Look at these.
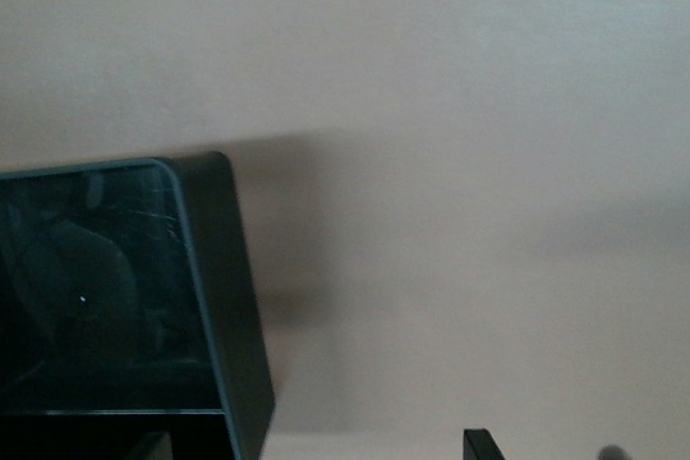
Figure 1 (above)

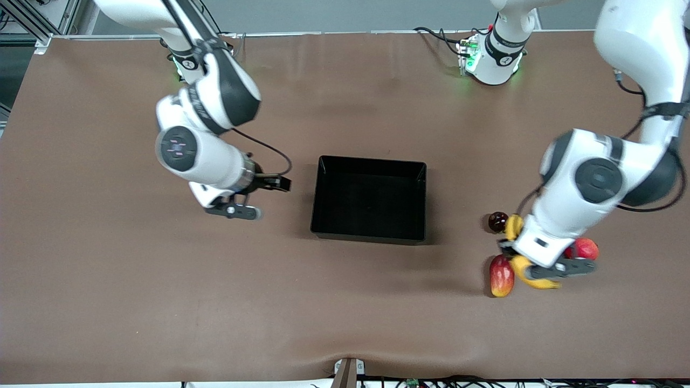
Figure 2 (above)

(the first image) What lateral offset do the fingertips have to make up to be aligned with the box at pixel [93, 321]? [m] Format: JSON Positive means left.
{"left_m": 0.19}
